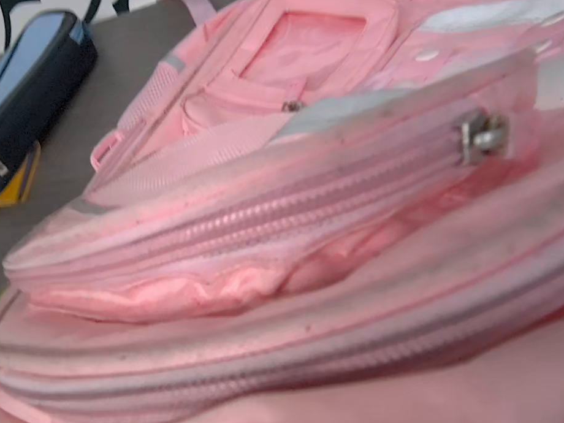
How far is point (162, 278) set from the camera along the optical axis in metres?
0.11

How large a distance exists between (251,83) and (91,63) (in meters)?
0.28

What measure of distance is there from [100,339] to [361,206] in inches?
2.97

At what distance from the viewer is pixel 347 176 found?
0.10 metres

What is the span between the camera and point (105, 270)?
0.11 meters

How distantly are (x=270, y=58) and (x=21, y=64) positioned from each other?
28.9 cm

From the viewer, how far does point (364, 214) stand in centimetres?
10.4

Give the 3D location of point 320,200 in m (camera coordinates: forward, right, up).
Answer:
(0.102, 0.008, 0.002)

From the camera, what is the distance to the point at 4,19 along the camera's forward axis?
1.919ft

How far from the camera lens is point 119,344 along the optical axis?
99 millimetres

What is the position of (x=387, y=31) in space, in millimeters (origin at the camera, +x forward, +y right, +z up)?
(322, 71, 117)

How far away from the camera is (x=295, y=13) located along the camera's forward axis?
36.4 cm

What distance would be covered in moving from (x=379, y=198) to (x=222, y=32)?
1.006 feet

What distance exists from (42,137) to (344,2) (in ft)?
1.20

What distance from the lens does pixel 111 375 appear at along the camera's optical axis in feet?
0.32

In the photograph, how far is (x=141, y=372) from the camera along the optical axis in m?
0.09

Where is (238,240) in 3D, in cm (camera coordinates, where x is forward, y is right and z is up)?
(10.3, -1.2, -0.7)

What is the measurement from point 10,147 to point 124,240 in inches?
15.62
